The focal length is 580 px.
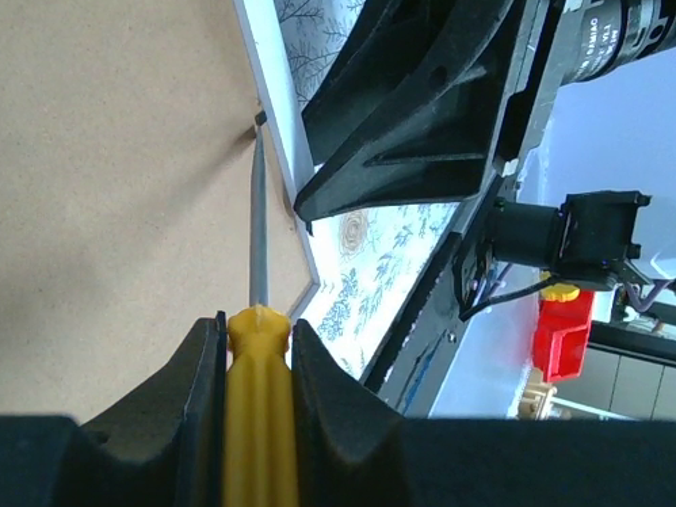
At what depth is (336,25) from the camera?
0.988 ft

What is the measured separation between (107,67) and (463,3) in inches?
4.64

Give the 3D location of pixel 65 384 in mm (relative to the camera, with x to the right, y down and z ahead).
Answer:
(-78, 38, 159)

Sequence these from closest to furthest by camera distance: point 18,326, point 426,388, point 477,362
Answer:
point 18,326 → point 426,388 → point 477,362

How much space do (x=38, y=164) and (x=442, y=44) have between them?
139 mm

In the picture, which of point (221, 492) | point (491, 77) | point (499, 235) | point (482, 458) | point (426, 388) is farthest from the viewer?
point (499, 235)

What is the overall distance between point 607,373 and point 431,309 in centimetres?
473.1

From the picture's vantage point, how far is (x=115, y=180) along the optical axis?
0.539 ft

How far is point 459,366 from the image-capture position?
641 mm

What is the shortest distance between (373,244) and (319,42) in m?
0.144

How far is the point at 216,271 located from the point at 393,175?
86 mm

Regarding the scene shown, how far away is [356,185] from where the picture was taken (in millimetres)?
244

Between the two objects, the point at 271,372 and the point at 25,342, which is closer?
the point at 271,372

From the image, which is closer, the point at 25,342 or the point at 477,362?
the point at 25,342

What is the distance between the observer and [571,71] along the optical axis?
0.238 metres

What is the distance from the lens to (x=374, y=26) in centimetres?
23.8

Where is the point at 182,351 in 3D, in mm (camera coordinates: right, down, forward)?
(-31, 20, 113)

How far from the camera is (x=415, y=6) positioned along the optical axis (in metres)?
0.237

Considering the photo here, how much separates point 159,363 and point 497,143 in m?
0.162

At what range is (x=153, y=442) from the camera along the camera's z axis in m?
0.068

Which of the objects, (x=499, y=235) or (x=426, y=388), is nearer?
(x=426, y=388)

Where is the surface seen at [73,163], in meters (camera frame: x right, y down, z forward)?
(-0.071, -0.024, 0.150)

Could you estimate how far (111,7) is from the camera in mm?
154
